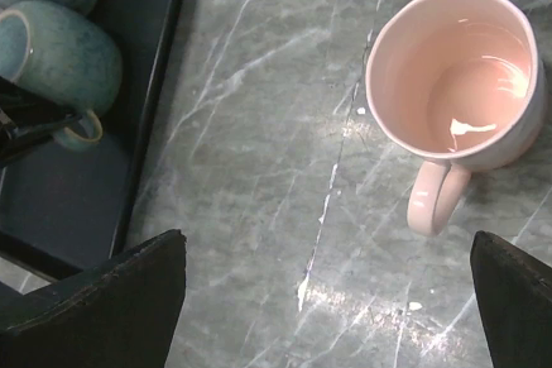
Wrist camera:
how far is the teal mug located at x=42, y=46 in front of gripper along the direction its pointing Still 260 millimeters.
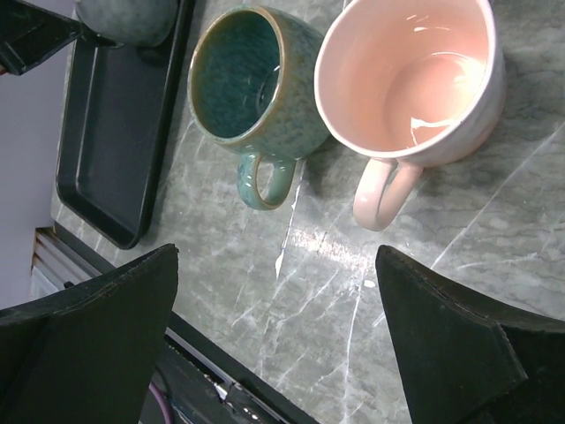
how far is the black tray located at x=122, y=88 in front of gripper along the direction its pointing Still 342 millimeters.
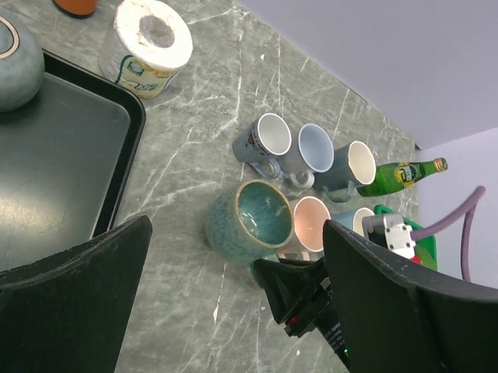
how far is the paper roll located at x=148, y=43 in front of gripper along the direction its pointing Still 292 millimeters.
